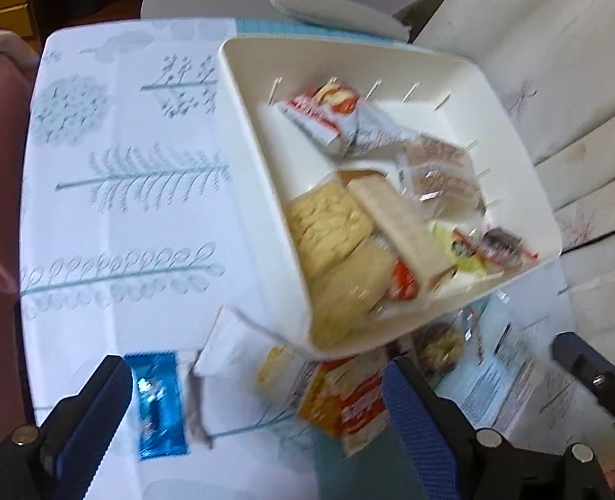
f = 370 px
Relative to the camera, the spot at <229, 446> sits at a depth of 9.5 inches.
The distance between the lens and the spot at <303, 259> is 10.7 inches.
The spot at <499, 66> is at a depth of 20.1 inches.
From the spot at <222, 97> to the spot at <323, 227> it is 5.0 inches.
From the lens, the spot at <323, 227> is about 11.2 inches away.
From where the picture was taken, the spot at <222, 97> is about 10.2 inches away.
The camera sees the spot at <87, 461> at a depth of 2.6 inches.
